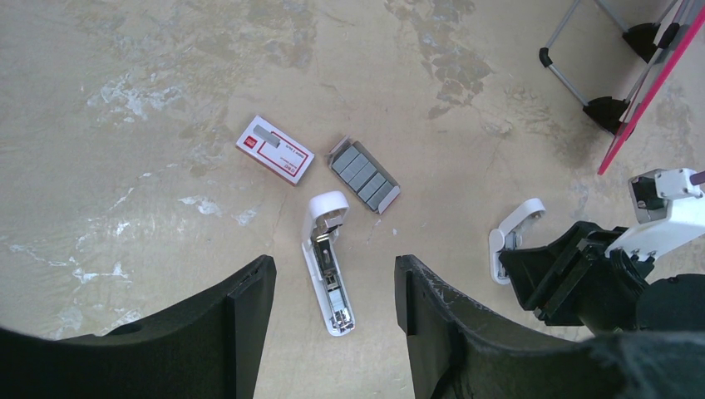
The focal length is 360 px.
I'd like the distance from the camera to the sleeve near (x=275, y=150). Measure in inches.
13.6 in
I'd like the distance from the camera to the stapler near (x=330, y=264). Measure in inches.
13.2 in
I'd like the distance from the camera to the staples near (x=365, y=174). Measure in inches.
15.0 in
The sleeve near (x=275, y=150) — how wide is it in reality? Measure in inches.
1.4 in
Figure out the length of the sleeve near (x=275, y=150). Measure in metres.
0.068 m
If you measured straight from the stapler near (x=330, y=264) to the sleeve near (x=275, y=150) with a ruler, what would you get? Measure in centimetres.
12.2 cm
